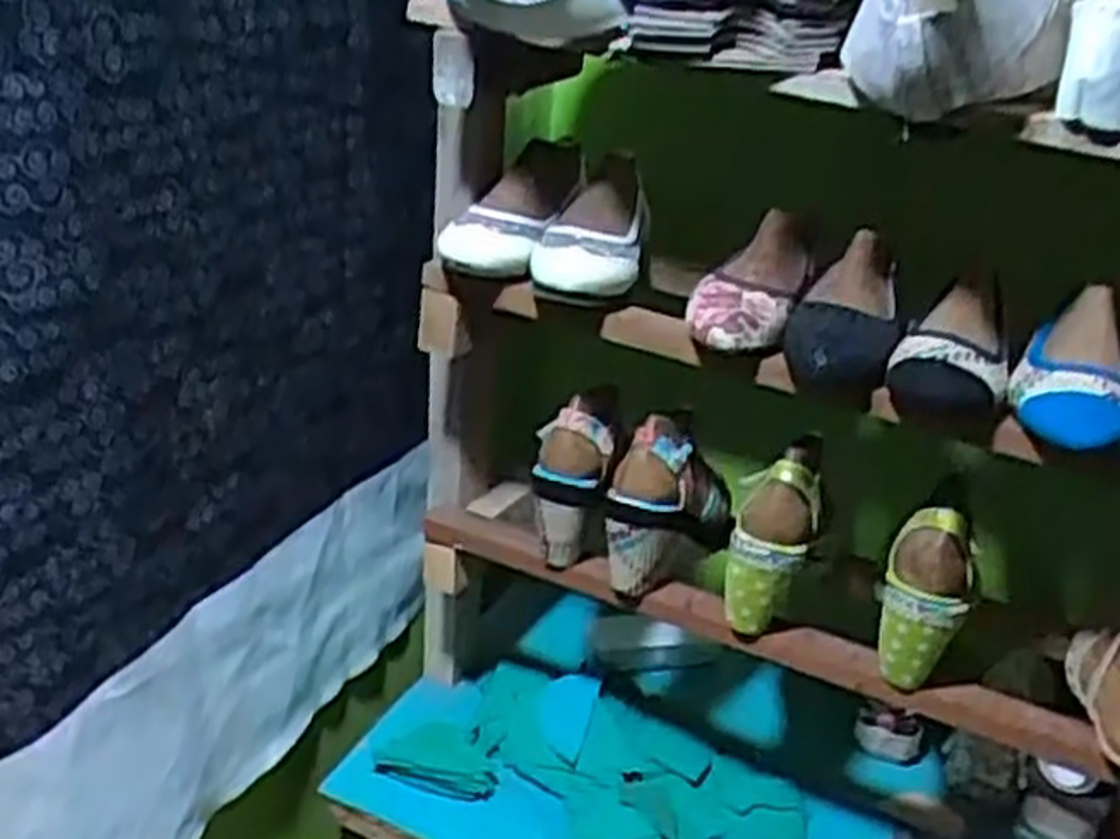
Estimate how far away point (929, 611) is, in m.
0.90
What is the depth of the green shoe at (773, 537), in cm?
97.1
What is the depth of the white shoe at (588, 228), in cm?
97.6
